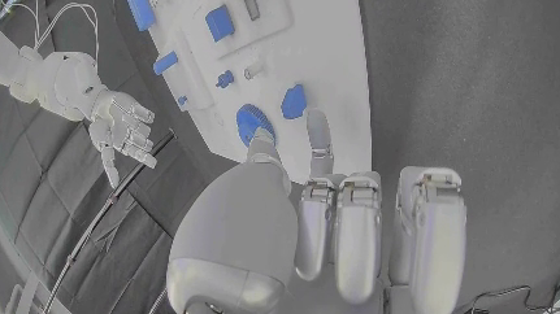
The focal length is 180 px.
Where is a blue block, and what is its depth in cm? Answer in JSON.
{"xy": [220, 22], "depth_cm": 12.8}
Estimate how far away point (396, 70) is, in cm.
9.9
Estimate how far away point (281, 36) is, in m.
0.130
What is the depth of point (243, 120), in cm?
21.1
